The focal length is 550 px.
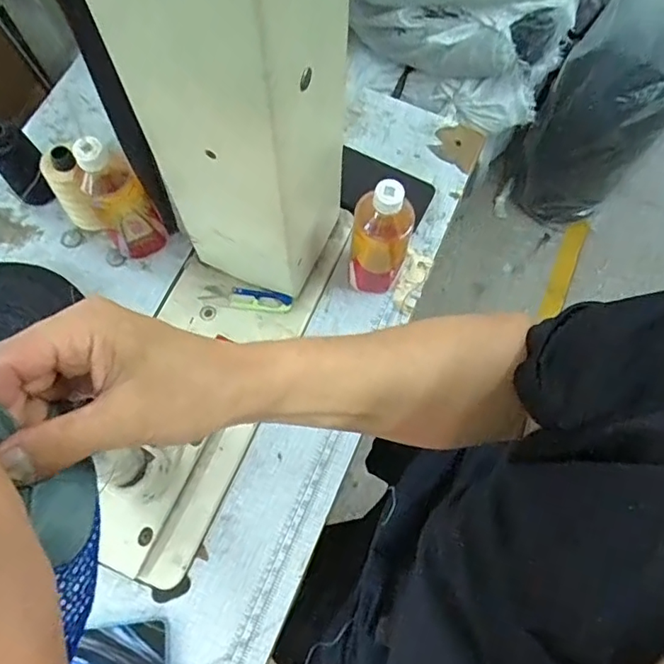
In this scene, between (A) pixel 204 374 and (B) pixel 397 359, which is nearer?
(A) pixel 204 374

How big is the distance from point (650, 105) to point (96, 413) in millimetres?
1171

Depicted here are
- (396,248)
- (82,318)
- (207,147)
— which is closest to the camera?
(82,318)

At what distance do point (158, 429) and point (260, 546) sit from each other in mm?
394

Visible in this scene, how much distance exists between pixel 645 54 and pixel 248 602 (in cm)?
102.7

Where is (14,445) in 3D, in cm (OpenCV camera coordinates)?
(-13.5, 4.8, 23.3)

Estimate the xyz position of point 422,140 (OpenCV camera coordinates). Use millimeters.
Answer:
(129, -271, 773)

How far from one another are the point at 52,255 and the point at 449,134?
22.17 inches

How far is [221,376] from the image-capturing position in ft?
0.875

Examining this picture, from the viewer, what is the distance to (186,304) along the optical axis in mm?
698

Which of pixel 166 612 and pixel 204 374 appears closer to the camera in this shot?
pixel 204 374

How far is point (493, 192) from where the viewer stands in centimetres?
152.5

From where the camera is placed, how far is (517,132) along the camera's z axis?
1.279 metres

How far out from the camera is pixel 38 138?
0.753 metres

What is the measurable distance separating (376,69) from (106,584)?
1.161 metres

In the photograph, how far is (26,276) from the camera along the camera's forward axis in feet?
2.181

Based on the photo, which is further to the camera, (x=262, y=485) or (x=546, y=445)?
(x=262, y=485)

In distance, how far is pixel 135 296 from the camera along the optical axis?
2.344 ft

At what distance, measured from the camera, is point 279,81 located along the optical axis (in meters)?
0.387

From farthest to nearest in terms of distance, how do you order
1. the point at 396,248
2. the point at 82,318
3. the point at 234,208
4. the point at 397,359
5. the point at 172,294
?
the point at 172,294, the point at 396,248, the point at 234,208, the point at 397,359, the point at 82,318

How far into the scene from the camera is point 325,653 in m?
0.590

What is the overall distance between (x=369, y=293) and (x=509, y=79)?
709 millimetres

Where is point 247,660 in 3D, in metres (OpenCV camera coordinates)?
(-0.087, 0.338, 0.562)
